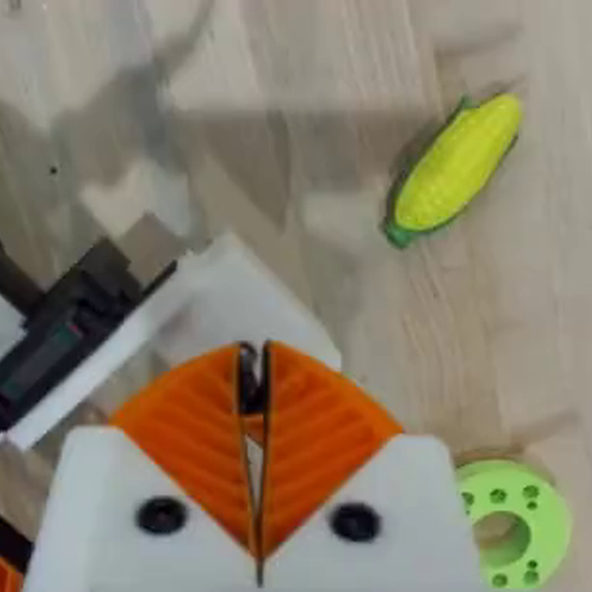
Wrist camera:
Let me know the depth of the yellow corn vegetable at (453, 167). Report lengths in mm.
354
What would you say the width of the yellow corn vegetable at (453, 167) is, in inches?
1.3
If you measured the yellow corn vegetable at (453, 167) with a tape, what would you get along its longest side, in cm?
9.4
